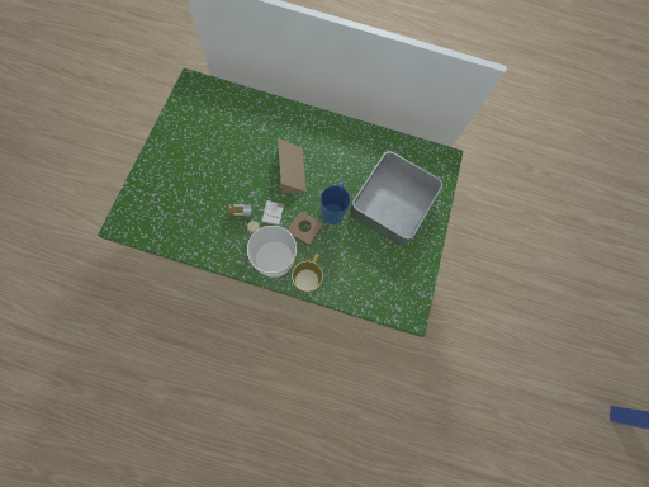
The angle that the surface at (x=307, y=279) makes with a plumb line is 90°.
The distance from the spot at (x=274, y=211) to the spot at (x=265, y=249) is 105 mm.
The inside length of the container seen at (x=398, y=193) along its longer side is 192 mm.
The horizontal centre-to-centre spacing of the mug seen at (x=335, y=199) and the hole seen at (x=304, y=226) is 85 mm.
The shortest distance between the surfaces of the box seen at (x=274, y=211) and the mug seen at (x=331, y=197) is 99 mm.
